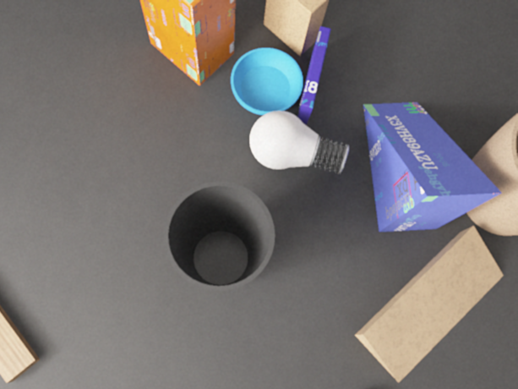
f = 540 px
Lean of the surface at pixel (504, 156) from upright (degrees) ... 1 degree
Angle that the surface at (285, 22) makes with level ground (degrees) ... 90 degrees
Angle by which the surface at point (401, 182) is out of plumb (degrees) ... 0 degrees
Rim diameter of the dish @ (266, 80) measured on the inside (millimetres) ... 57 mm
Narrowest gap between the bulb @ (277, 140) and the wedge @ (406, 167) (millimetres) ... 24 mm
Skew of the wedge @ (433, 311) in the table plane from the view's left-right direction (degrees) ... 42 degrees
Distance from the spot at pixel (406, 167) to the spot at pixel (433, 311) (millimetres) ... 124 mm
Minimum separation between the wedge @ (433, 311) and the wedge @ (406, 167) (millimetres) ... 15 mm
